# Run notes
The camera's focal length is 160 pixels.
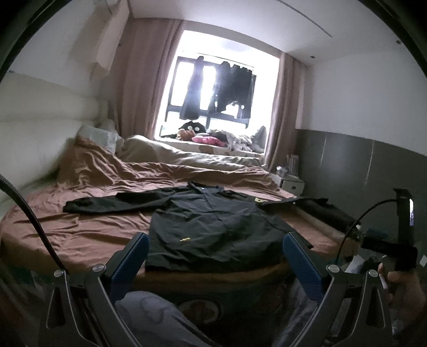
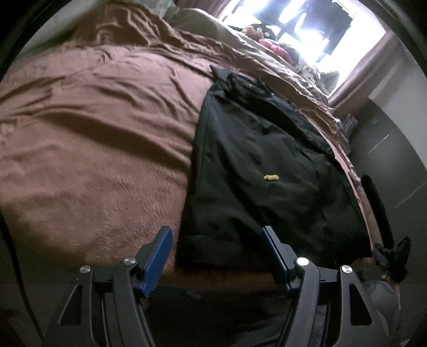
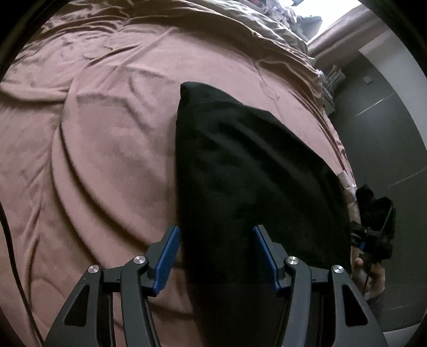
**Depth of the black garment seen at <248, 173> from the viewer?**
That's 135 millimeters.

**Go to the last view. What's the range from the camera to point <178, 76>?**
Depth: 212 millimeters.

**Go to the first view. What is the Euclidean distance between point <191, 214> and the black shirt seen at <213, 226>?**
Approximately 121 millimeters.

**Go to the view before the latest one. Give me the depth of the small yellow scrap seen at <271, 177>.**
It's 219 millimeters away.

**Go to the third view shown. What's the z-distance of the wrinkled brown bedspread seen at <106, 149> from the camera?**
127 millimeters, roughly.

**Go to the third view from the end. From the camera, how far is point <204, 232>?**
It's about 528 millimeters away.

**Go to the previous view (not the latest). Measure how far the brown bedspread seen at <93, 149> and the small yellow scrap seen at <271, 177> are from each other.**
Close to 225 millimeters.

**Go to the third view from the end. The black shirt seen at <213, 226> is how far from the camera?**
Close to 574 millimeters.

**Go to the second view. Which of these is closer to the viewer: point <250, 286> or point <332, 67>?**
Point <250, 286> is nearer the lens.

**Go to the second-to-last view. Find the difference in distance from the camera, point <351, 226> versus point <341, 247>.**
The gap is 78 millimeters.

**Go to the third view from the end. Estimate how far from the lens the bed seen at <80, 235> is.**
Its depth is about 365 millimeters.

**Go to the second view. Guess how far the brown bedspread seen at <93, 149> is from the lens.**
136 millimeters, roughly.

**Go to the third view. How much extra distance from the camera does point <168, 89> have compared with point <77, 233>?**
by 99 millimeters

